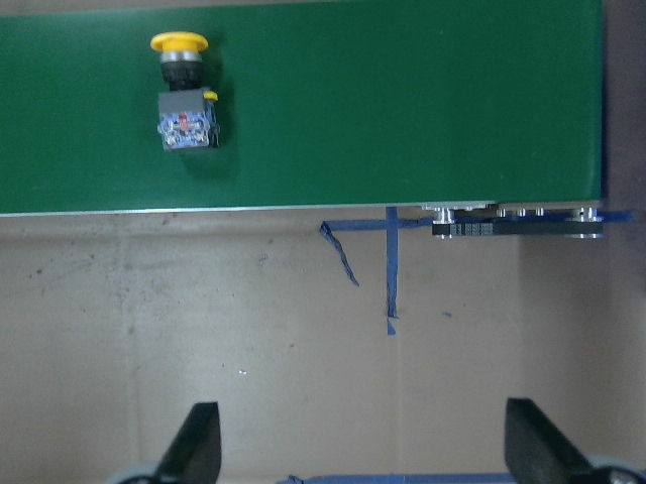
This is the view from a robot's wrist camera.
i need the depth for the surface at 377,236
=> About 42.7 cm.
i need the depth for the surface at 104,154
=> About 35.9 cm.
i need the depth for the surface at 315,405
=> About 44.0 cm.
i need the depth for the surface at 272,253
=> About 43.1 cm.
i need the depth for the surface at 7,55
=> About 35.8 cm.
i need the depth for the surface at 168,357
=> About 44.1 cm.
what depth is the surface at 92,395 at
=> About 44.6 cm.
